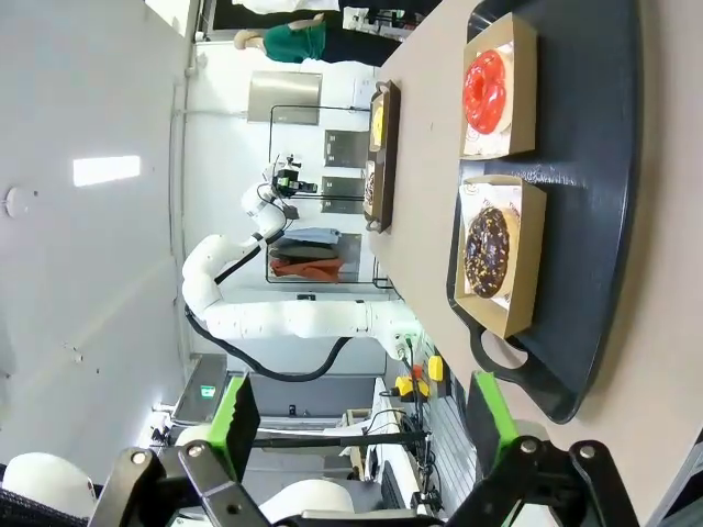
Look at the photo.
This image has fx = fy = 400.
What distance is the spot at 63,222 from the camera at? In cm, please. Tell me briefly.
197.6 centimetres or so.
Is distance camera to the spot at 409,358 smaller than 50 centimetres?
no
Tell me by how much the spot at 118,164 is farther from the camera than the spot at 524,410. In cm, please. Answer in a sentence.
I'd say 231.9 centimetres.
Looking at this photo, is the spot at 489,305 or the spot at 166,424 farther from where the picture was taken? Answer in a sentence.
I think the spot at 166,424.
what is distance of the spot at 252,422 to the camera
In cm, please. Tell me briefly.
Somewhere near 12.0 centimetres.
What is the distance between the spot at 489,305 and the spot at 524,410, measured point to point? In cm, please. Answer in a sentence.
It comes to 11.3 centimetres.
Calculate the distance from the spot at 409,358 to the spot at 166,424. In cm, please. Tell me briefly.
Around 354.8 centimetres, point to point.
